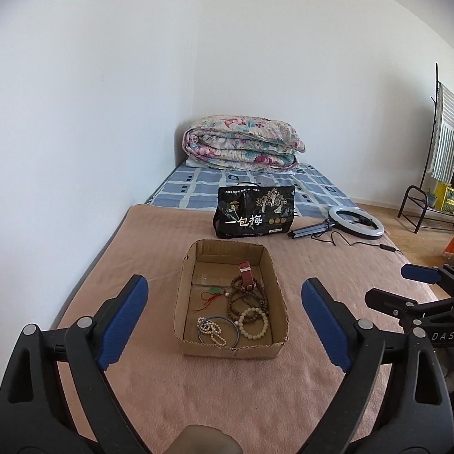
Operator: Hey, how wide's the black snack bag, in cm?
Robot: 14.7 cm
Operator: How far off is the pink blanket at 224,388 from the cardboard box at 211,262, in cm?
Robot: 29.9 cm
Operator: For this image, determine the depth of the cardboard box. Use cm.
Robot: 50.7 cm
